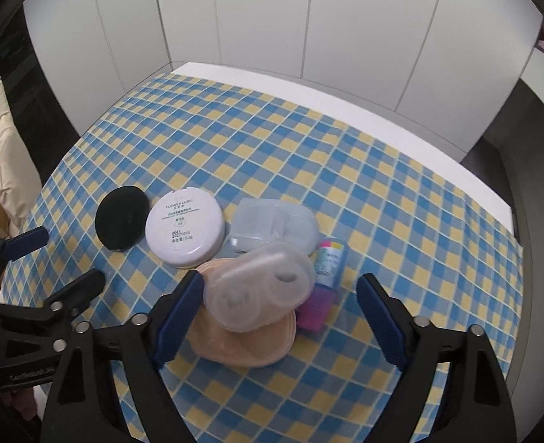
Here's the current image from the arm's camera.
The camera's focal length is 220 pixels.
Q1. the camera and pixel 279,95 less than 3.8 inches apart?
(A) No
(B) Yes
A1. A

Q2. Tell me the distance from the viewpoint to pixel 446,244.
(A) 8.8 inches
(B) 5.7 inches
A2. B

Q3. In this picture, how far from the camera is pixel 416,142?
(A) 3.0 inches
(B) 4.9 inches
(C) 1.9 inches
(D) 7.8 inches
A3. D

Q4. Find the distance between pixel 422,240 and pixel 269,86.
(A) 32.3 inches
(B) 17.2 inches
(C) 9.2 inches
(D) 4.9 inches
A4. C

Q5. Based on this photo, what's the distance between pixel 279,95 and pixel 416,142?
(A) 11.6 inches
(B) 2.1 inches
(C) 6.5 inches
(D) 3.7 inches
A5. C

